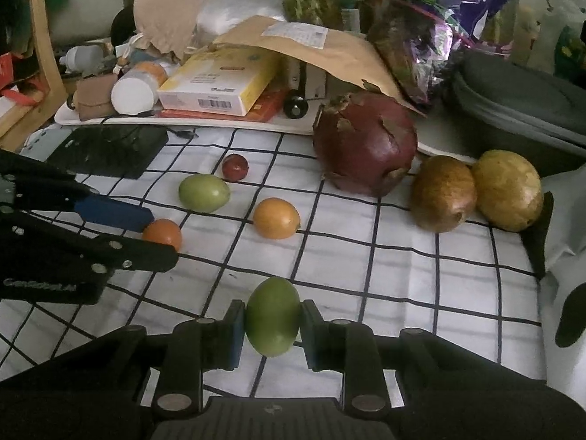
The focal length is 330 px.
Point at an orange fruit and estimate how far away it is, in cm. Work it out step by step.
Location: (162, 233)
Opposite edges: (146, 226), (182, 238)
Apparent size = √((182 − 146)² + (238 − 226)²) = 38 px
Real size ≈ 2.6 cm
Distance = focal length × real size / apparent size = 330 × 2.6 / 38 = 22.6 cm
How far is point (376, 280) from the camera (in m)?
0.197
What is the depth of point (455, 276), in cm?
19.0
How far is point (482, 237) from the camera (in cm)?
20.6
